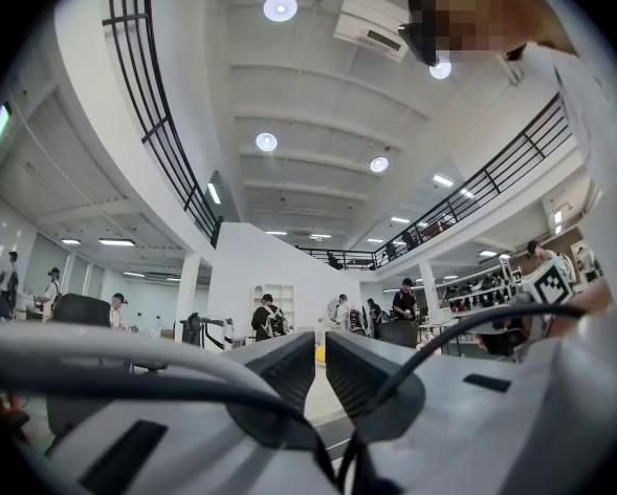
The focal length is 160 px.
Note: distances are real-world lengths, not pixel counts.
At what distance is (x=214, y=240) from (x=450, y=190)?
30.635 ft

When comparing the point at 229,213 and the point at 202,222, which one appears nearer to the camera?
the point at 202,222

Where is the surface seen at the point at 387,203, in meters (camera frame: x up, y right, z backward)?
(1.849, 3.278, -6.047)

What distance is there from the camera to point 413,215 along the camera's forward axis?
711.4cm

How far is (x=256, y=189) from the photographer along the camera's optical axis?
6605 millimetres

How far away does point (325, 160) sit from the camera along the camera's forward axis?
17.688ft

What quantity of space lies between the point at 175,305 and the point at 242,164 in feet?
19.78

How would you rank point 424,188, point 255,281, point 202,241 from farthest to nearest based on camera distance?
1. point 424,188
2. point 255,281
3. point 202,241

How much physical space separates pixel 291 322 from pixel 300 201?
5545 mm

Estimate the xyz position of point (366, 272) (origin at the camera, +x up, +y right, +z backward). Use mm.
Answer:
(-1065, 2485, -6484)

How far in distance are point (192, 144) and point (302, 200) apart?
517.1 cm

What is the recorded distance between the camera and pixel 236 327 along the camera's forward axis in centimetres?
328.6

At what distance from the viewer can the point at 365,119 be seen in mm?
3954

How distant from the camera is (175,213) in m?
2.19

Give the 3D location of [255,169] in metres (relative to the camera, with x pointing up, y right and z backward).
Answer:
(3.125, -2.155, -5.827)

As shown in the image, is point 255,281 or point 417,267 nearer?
point 255,281

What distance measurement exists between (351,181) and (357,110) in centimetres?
300.5

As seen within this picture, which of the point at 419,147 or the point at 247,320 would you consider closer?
the point at 247,320

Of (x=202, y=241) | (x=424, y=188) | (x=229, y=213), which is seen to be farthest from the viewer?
(x=229, y=213)

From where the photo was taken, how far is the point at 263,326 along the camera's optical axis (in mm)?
2333

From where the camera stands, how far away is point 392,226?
26.411 ft

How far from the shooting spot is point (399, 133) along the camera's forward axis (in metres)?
4.19

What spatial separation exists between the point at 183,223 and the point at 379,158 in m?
4.95
